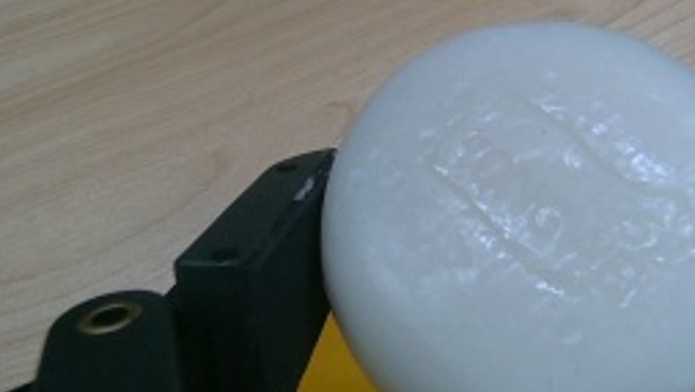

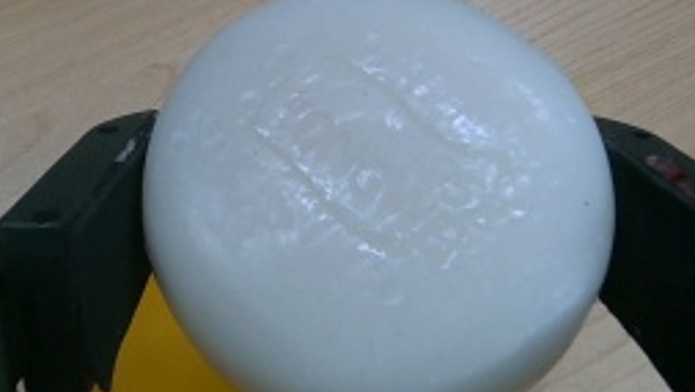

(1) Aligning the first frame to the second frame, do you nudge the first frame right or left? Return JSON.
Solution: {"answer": "left"}
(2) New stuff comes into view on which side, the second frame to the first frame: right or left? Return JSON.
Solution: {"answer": "left"}
